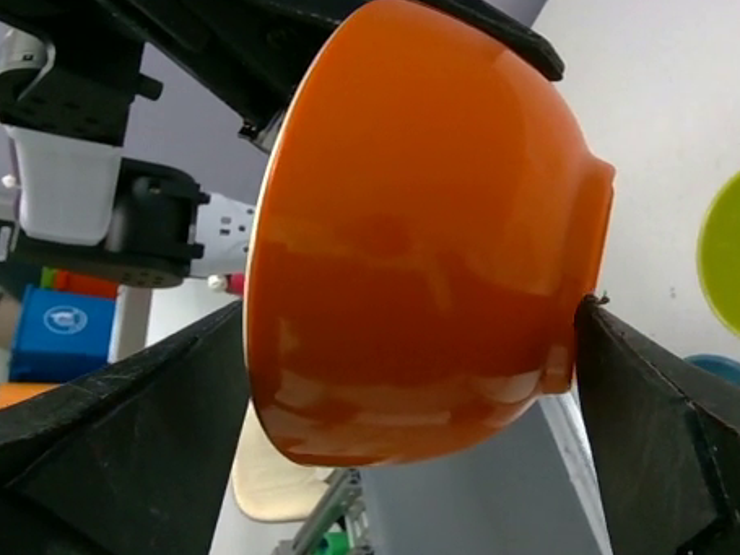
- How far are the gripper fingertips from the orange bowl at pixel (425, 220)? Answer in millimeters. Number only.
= 42
